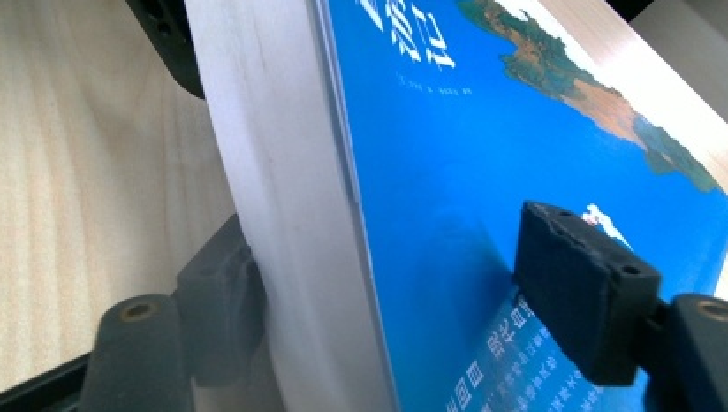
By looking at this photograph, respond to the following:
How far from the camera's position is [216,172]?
12.4cm

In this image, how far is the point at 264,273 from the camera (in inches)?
2.83

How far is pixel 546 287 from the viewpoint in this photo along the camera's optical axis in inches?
3.29

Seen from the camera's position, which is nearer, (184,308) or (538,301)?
(184,308)

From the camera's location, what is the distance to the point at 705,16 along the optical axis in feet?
4.058

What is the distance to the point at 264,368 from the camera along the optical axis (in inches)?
3.42

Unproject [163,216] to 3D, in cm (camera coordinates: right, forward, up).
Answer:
(-5.7, 10.9, -0.3)

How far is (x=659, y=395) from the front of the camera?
0.200 ft

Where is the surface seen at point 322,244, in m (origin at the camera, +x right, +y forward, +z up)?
(-0.007, 0.066, -0.007)

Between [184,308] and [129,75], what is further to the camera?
[129,75]

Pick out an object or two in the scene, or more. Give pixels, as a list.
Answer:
- blue cover (486,172)

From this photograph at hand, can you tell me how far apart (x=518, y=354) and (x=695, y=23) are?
168.3cm

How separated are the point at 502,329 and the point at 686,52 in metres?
1.621

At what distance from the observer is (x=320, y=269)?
0.218ft

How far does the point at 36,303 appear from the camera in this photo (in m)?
0.086

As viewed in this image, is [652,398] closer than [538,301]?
Yes

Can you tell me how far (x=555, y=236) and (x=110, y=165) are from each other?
0.391 feet
